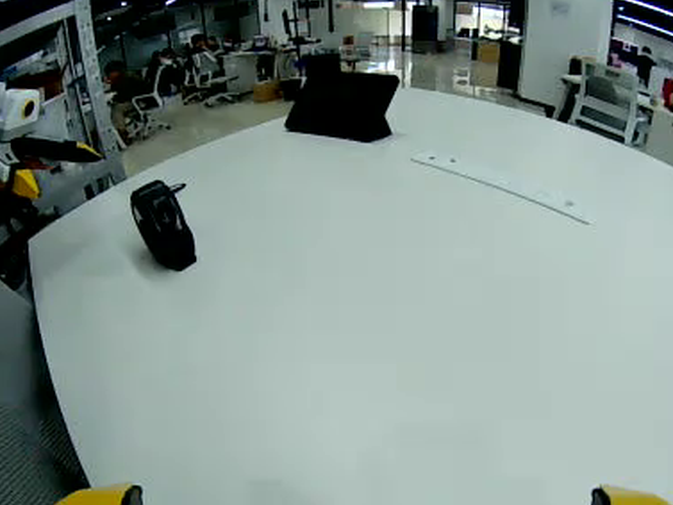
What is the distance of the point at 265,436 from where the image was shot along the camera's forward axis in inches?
8.85

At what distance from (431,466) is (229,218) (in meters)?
0.385

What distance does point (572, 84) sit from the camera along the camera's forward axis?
2622mm

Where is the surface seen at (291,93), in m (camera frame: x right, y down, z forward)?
(-0.594, -2.116, 4.690)

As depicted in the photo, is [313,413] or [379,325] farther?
[379,325]

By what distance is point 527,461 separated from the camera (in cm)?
19.0

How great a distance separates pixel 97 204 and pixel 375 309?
0.586 metres

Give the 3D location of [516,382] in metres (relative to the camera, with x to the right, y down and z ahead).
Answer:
(0.132, 0.091, 0.242)

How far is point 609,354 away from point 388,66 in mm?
5964

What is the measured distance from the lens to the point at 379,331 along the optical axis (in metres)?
0.296

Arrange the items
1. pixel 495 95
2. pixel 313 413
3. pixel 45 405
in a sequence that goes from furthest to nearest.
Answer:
1. pixel 495 95
2. pixel 45 405
3. pixel 313 413

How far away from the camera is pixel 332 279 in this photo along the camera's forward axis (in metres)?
0.357

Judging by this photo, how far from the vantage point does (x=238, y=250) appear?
412mm

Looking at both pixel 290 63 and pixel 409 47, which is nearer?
pixel 290 63

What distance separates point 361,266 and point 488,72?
20.287 feet

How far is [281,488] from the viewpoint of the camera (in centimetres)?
19.3

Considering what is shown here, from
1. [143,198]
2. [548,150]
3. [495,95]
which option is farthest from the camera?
[495,95]

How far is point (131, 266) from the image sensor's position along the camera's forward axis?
0.414m

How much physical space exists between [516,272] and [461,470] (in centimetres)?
21.8

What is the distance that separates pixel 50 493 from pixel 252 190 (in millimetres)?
460

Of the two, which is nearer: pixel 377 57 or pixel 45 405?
pixel 45 405

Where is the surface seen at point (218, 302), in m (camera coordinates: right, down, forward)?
(-0.111, 0.045, 0.343)

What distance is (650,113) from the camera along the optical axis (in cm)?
203.0
